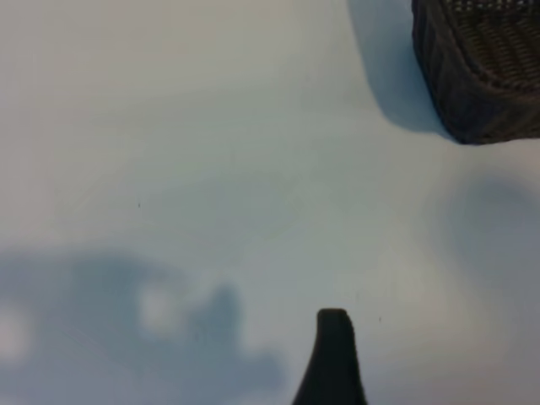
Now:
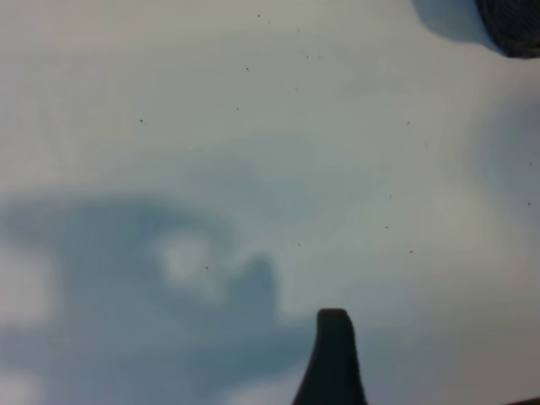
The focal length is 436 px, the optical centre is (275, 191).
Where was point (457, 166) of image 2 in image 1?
[419, 240]
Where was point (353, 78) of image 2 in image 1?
[328, 166]
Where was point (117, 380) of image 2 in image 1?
out of view
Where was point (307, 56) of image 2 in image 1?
[288, 148]
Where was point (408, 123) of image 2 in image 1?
[376, 203]
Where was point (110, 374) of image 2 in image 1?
out of view
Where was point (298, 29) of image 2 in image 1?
[280, 125]
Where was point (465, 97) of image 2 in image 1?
[424, 180]
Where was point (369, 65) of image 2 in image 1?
[342, 154]
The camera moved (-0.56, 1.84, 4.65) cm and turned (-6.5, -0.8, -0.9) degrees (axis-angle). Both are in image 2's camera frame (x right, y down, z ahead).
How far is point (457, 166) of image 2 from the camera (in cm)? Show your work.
Same point in image 1: (419, 240)
Lens distortion: small
Corrected for the turn = (419, 240) rotated by (6.5, 0.8, 0.9) degrees = (424, 193)
Shift in x = 424 - 457 = -33 px
Pixels from centre = 424 - 275 = 149 px
Depth = (focal length × move right - pixels from centre × move ahead) / shift = (436 × (-0.56) - 149 × 4.65) / (-33) = (-244.16 - 692.85) / (-33) = -937.01 / (-33) = 28.4 cm
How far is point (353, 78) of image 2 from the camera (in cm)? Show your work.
Same point in image 1: (328, 166)
Lens distortion: small
Corrected for the turn = (328, 166) rotated by (6.5, 0.8, 0.9) degrees = (336, 117)
Shift in y = 117 - 78 = 39 px
Pixels from centre = 117 - 191 = -74 px
Depth = (focal length × move down - pixels from centre × move ahead) / shift = (436 × 1.84 - (-74) × 4.65) / 39 = (802.24 - (-344.1)) / 39 = 1146.34 / 39 = 29.4 cm
